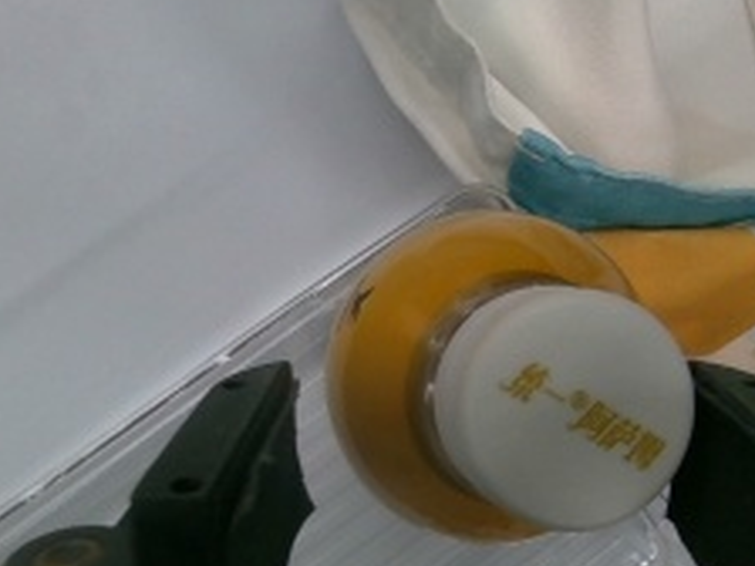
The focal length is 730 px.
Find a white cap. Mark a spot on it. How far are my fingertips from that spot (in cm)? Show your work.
Where the fingertips would meet: at (477, 419), depth ≈ 11.4 cm
White cap: at (561, 375), depth ≈ 7.3 cm
Ahead = object depth − fingertip depth = 7.3 − 11.4 = -4.1 cm
Right of the fingertips ≈ 0.5 cm
Down from the fingertips ≈ -0.7 cm
Distance = √(ahead² + right² + down²) = √((-4.1)² + 0.5² + (-0.7)²) = 4.2 cm
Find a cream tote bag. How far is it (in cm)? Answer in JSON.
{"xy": [739, 116], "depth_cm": 26.2}
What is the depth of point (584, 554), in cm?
27.0
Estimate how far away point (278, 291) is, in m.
0.25
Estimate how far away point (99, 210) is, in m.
0.24
